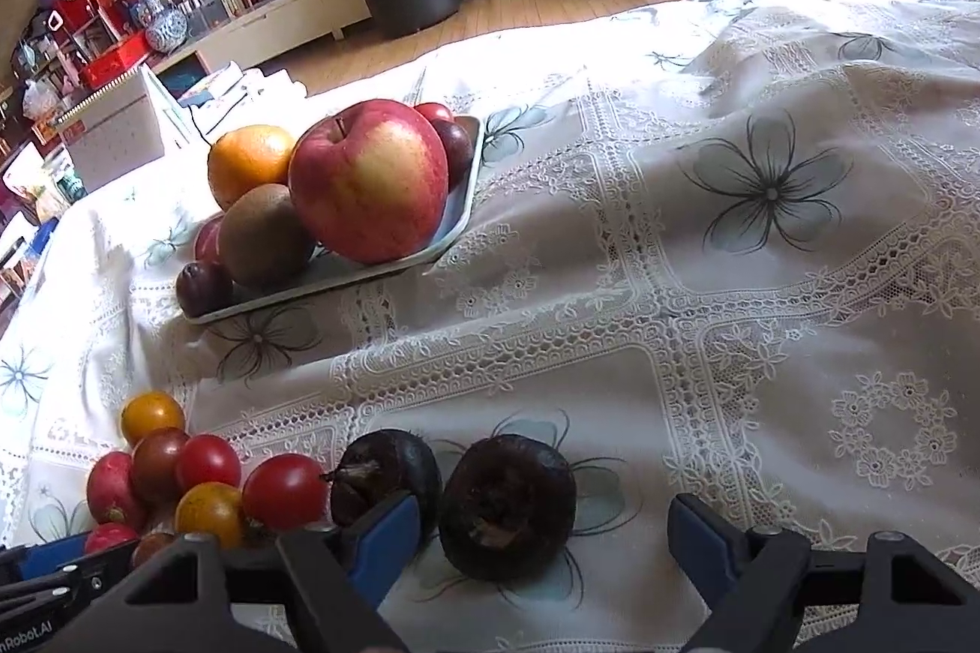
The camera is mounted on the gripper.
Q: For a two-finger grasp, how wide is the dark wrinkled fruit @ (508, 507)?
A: About 4.0cm, judging by the image.
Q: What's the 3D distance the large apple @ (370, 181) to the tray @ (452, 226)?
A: Estimated: 5.2cm.
